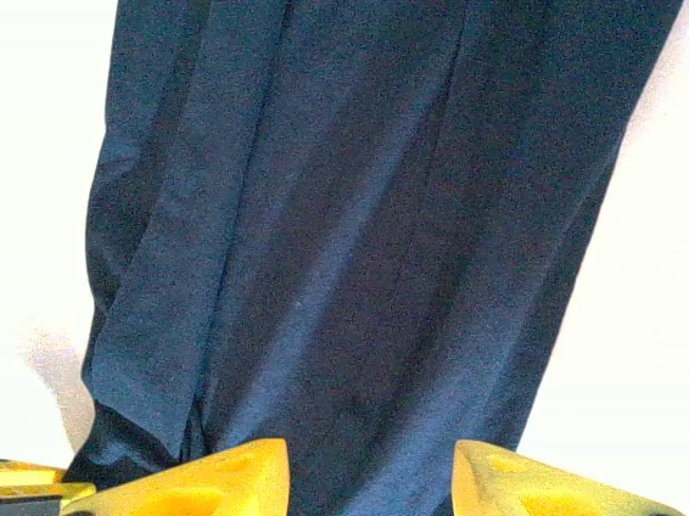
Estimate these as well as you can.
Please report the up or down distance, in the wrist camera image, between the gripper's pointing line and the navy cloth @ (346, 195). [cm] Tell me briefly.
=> 1.1 centimetres up in the tool frame.
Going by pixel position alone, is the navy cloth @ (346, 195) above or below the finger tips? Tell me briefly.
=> In the image, the navy cloth @ (346, 195) is above the finger tips.
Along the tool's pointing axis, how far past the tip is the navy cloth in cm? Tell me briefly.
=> Approximately 15.4 centimetres.
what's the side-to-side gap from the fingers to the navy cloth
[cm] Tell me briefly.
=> About 1.1 centimetres left, I think.
